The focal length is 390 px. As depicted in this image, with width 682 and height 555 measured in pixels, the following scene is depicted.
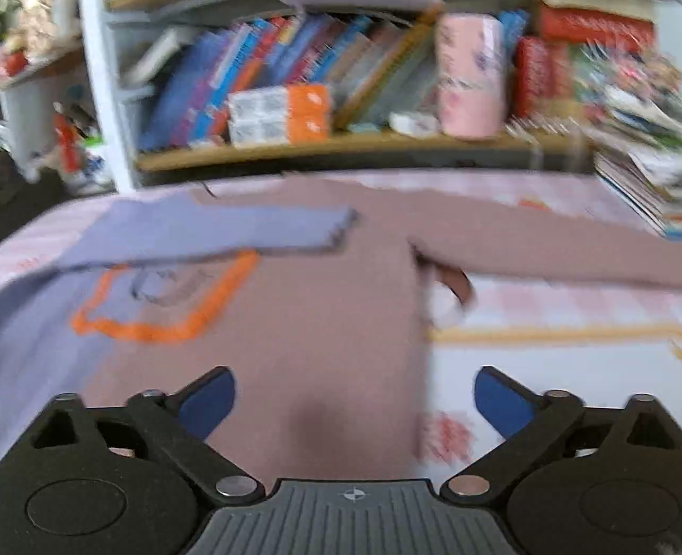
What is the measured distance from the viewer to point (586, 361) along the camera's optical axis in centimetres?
18.4

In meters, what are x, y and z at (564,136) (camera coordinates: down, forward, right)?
(-0.196, 0.462, 0.309)

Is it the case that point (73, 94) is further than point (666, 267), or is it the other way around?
point (73, 94)

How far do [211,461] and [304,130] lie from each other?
52.4 cm

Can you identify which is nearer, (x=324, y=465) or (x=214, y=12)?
(x=324, y=465)

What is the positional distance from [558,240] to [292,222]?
23.7 cm

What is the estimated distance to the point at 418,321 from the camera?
0.23 m

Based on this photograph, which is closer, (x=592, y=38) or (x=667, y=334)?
(x=667, y=334)

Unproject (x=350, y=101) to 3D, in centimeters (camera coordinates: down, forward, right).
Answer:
(-25.9, 54.2, 1.2)

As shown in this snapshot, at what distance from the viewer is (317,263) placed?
0.30 m

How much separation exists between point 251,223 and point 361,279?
144mm

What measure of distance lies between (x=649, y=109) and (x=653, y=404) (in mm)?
383

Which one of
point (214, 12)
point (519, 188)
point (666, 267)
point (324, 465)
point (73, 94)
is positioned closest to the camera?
point (324, 465)

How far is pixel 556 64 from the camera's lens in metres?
0.49

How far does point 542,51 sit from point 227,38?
0.49 metres

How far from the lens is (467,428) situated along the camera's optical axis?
163mm

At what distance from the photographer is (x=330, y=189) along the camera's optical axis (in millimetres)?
426

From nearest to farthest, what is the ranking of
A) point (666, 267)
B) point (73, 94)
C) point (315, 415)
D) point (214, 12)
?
point (315, 415), point (666, 267), point (214, 12), point (73, 94)

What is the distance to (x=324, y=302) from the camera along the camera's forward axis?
0.26m

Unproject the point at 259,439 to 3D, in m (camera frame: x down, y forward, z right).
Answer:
(0.072, 0.164, -0.037)

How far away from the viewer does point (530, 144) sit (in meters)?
0.46

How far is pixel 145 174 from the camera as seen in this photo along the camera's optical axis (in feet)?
2.01

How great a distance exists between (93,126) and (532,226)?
891 mm
